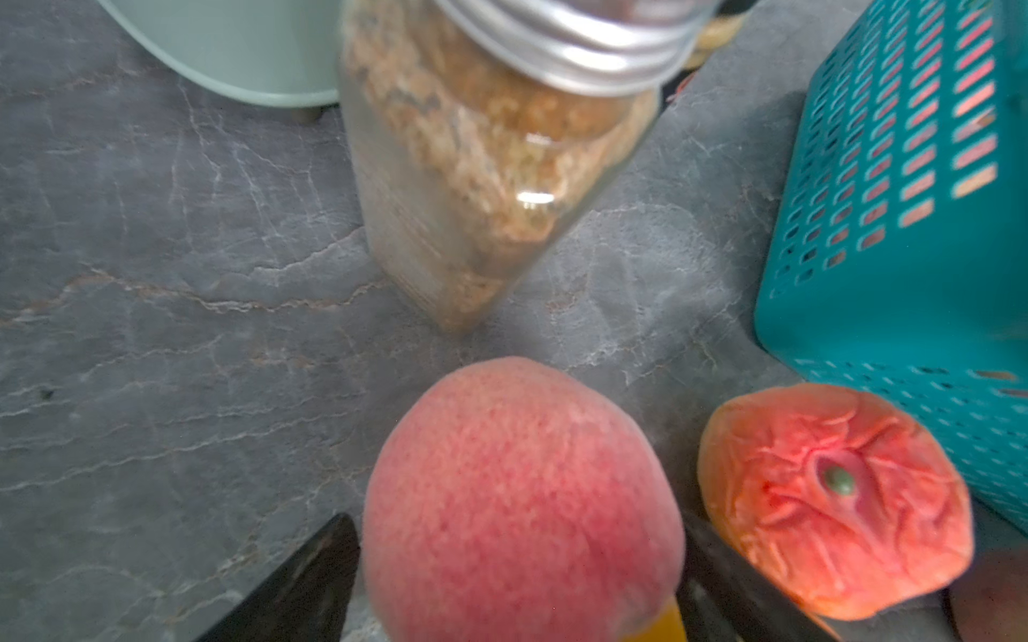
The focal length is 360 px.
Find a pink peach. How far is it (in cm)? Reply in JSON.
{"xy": [518, 500], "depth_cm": 6.3}
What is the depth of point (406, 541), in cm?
6.9
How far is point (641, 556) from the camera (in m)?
0.064
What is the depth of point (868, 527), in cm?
9.6
